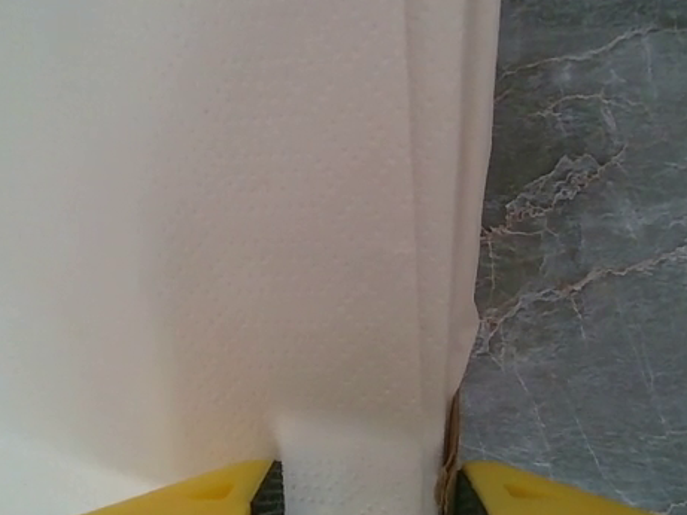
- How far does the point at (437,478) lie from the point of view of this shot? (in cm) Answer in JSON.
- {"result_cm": 9.0}
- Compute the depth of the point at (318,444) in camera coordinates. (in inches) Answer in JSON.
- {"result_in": 3.6}
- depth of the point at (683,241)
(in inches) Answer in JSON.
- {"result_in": 4.8}
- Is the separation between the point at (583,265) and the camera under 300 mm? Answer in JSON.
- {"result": true}
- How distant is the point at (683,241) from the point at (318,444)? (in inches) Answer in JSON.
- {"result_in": 3.5}
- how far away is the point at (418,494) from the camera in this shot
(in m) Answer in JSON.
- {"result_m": 0.090}
